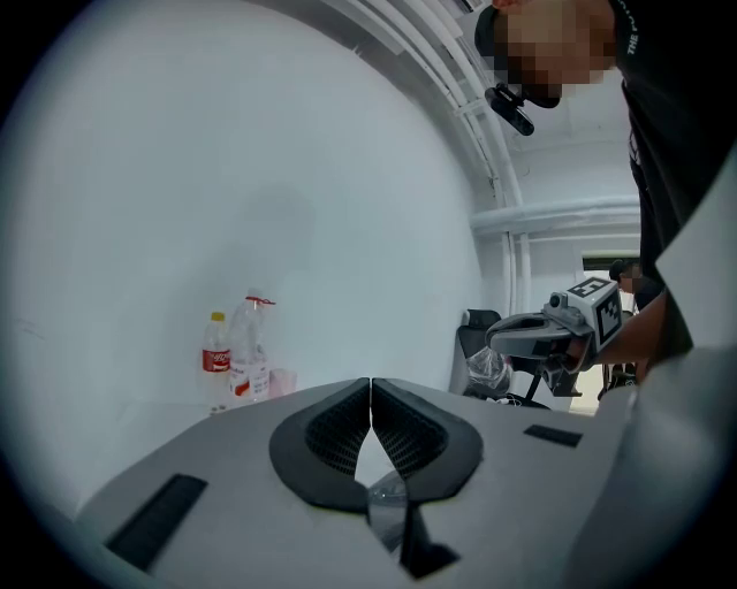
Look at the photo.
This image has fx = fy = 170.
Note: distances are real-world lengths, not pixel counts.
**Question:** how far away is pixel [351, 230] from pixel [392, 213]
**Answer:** Somewhere around 260 millimetres.

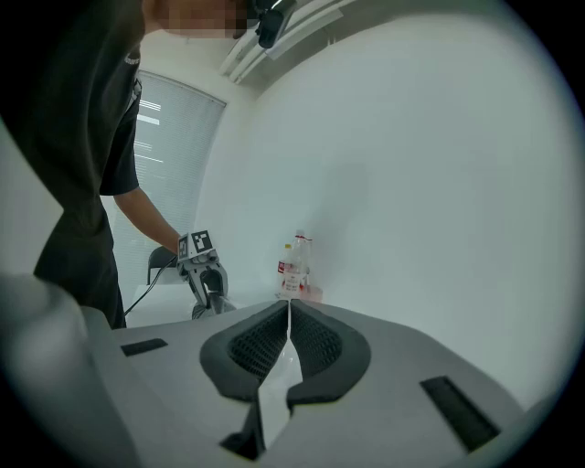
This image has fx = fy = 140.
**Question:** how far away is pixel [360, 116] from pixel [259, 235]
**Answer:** Somewhere around 720 millimetres.

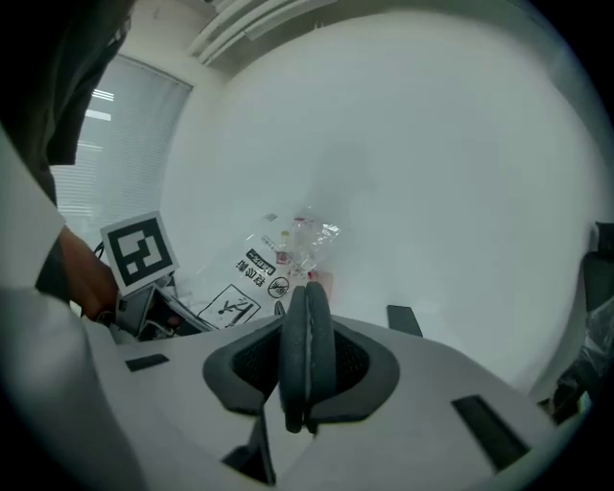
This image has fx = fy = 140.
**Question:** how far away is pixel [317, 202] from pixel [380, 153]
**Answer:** Somewhere around 273 millimetres.

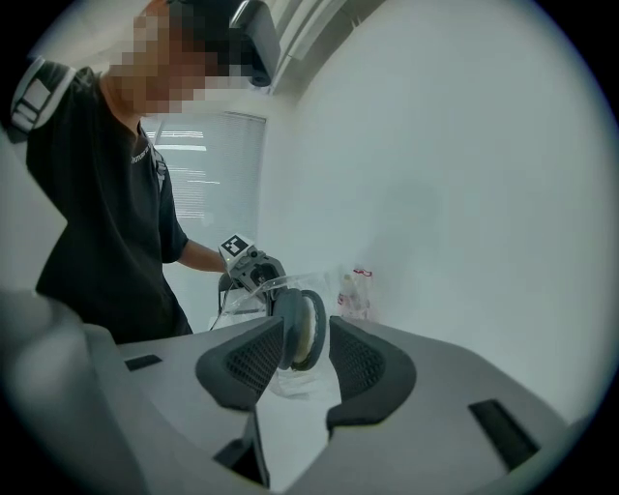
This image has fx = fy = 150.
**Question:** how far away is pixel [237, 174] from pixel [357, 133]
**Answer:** Somewhere around 1164 millimetres.

